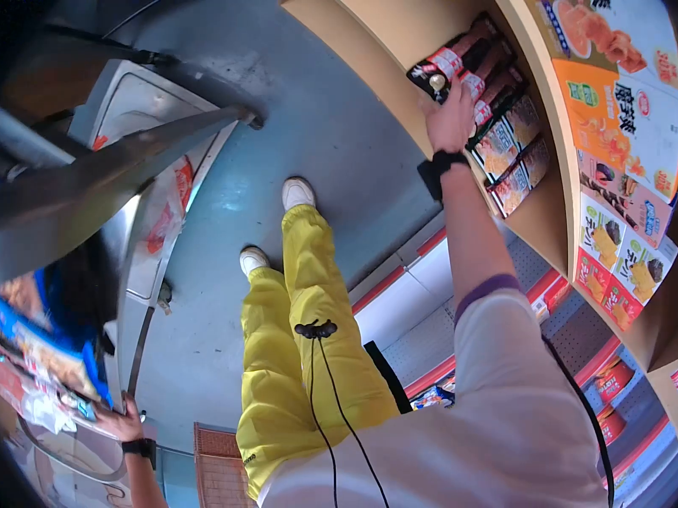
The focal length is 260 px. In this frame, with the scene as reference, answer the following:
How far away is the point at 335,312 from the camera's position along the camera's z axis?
52.4 cm

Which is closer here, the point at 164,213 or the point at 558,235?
the point at 558,235

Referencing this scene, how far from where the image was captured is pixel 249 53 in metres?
0.577

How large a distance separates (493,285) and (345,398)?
13.29 inches

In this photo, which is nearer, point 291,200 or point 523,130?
point 523,130

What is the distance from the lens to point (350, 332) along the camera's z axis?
1.653 ft

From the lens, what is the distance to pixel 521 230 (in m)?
0.594

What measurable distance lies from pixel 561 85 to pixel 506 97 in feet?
1.270

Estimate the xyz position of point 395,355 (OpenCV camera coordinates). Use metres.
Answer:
(0.279, 0.510, 1.208)

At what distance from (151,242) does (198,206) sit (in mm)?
247

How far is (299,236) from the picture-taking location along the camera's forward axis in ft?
2.564

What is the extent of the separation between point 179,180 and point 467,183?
63.2cm

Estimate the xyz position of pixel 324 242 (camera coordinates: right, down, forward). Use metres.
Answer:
(-0.041, -0.032, 0.761)

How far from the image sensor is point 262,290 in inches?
34.84

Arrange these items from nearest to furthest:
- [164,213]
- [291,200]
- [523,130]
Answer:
[523,130] → [164,213] → [291,200]

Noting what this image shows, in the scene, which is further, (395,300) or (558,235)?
(395,300)

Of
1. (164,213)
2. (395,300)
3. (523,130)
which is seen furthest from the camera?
(395,300)

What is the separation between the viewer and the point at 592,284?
335 millimetres

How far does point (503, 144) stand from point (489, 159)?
0.059m

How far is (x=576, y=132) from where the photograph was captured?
6.91 inches

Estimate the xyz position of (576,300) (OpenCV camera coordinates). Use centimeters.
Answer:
(99.4, 19.3, 73.9)

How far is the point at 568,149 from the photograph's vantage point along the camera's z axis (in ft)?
0.648

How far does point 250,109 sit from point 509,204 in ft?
2.478
